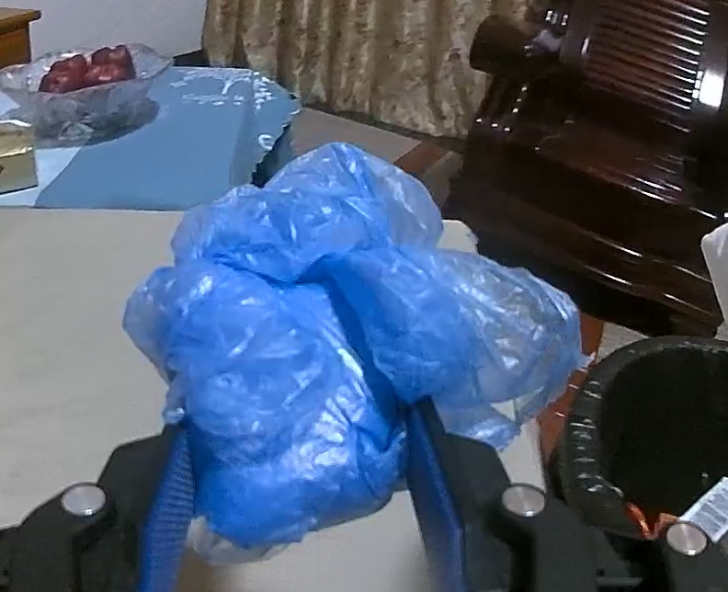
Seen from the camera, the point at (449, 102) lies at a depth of 2.168 m.
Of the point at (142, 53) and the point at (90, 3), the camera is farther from the point at (90, 3).
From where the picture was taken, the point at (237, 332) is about 0.106 m away.
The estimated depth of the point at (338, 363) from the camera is 0.108 m.
